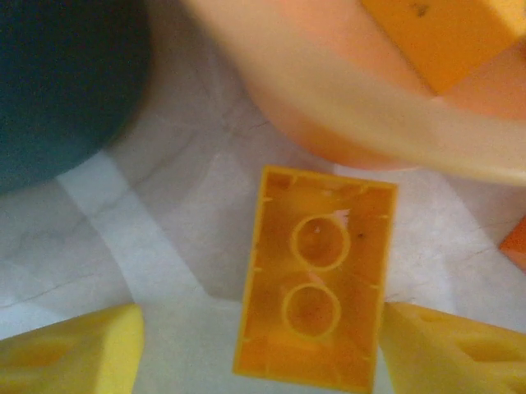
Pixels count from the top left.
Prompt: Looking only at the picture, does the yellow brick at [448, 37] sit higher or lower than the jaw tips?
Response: In the picture, the yellow brick at [448, 37] appears higher than the jaw tips.

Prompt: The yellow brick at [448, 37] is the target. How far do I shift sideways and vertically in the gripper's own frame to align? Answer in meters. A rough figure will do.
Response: Move 0.05 m right and 0.07 m up.

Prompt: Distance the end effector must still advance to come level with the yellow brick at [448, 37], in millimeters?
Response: Looks like 19 mm.

